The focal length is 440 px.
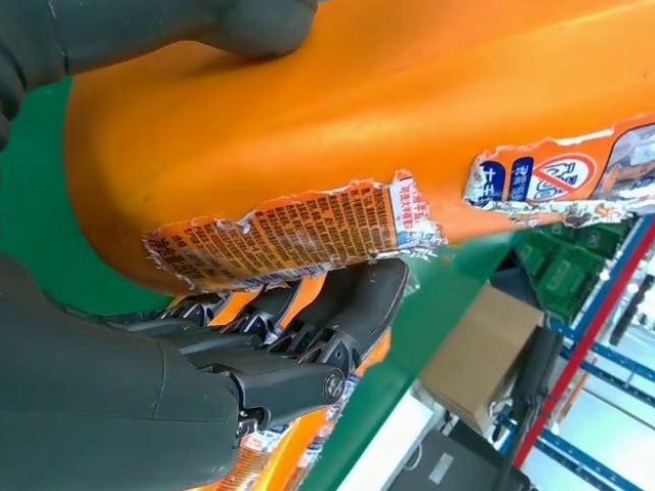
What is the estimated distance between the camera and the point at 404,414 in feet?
2.495

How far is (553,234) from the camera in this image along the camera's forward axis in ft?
8.526

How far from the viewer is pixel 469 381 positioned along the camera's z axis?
72.8 centimetres

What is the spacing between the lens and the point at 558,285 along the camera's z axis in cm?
242.5

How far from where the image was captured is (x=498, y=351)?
736mm

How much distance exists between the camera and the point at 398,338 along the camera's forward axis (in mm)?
630

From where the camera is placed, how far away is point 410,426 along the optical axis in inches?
30.14

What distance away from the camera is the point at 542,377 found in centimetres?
69.8

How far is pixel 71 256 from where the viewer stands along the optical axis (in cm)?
23.7
